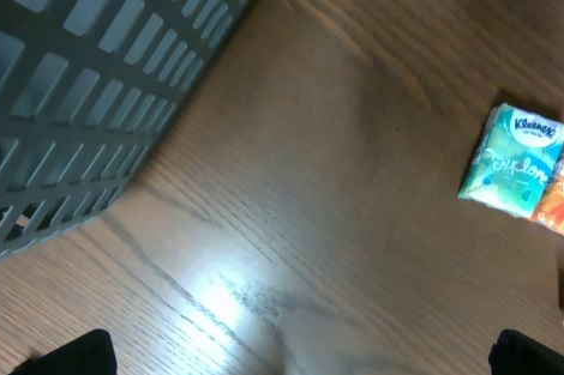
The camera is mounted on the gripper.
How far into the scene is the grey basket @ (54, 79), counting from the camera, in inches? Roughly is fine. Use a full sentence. The range from the camera to the grey basket @ (54, 79) is 6 inches.
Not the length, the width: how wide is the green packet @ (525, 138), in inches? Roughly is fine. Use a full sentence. The estimated width of the green packet @ (525, 138) is 2 inches.
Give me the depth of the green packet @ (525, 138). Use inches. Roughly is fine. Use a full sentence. In camera coordinates, the green packet @ (525, 138) has a depth of 11 inches.
